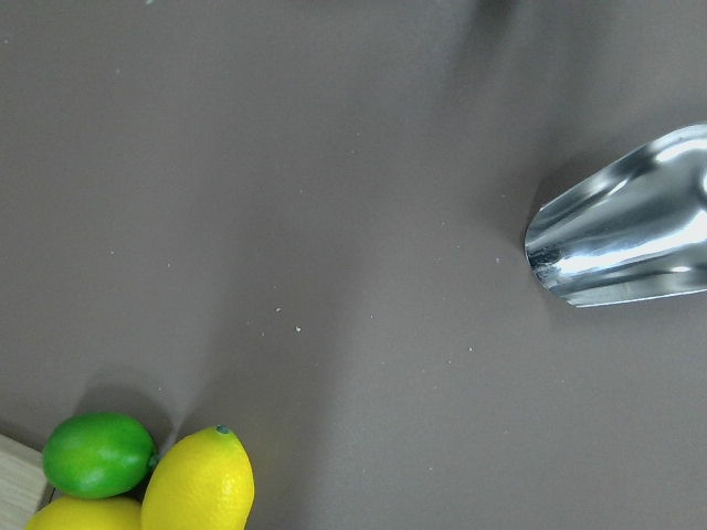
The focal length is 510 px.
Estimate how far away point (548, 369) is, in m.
0.343
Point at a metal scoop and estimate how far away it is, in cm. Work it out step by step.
Pixel: (623, 237)
Opposite edges: (612, 163), (631, 302)
Size in pixels = √((631 − 612)² + (302 − 163)²) = 140 px
Physical size ≈ 8.6 cm
Depth = focal length × physical size / size in pixels = 510 × 8.6 / 140 = 31.3 cm
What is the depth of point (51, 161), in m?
0.357
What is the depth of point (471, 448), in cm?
34.8
